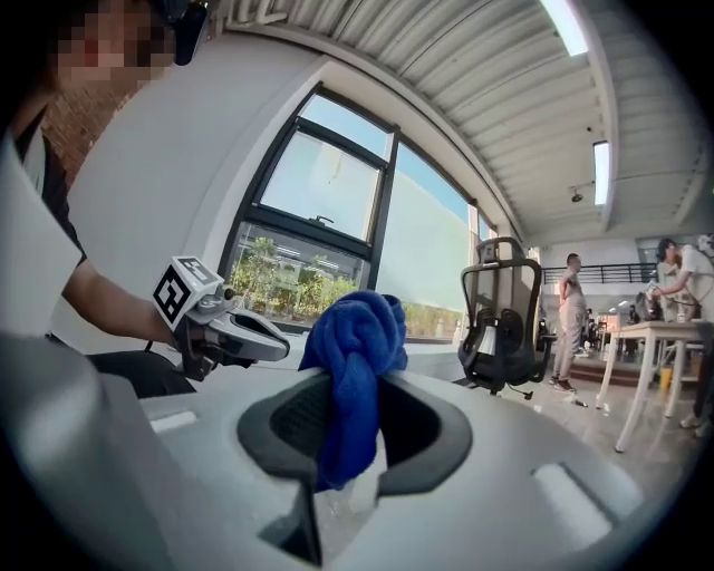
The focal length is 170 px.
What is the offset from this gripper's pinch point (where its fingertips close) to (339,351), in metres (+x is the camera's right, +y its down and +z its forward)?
(-0.004, -0.014, -0.013)

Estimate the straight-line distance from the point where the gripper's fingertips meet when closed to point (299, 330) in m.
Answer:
0.969

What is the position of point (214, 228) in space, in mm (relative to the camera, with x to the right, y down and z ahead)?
(-600, -239, 553)

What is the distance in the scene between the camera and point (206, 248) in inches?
20.95

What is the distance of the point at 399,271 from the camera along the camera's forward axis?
1.454 m

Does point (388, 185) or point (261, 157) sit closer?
point (261, 157)

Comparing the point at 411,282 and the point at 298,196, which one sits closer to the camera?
the point at 298,196

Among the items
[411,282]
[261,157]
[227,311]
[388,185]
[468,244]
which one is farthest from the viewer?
[468,244]

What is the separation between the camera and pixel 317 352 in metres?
0.098

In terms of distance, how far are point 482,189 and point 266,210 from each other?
278.6 cm

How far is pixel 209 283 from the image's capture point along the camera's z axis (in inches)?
6.89

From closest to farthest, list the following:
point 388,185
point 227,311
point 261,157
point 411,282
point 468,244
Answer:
point 227,311 < point 261,157 < point 388,185 < point 411,282 < point 468,244

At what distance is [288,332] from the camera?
94.6 centimetres

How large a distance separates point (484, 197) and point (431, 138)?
1343 mm

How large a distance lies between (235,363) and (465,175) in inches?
111.78

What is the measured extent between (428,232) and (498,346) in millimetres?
1295

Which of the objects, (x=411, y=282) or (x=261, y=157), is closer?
(x=261, y=157)

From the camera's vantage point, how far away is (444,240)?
180.8 cm

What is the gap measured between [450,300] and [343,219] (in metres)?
1.523

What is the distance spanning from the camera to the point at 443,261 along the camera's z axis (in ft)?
5.851

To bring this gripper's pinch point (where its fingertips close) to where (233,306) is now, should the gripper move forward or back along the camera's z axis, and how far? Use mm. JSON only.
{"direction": "forward", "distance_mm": 113}

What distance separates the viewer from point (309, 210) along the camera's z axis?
3.467 ft

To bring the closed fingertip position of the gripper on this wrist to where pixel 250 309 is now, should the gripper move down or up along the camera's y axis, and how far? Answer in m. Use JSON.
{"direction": "down", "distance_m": 0.093}

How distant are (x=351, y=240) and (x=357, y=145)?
861 millimetres

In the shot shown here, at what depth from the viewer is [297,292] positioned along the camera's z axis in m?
1.055

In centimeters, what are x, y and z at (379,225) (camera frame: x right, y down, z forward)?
(15.9, -45.7, 124.3)

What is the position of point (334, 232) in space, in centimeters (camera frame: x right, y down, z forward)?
(-16.8, -35.6, 109.6)
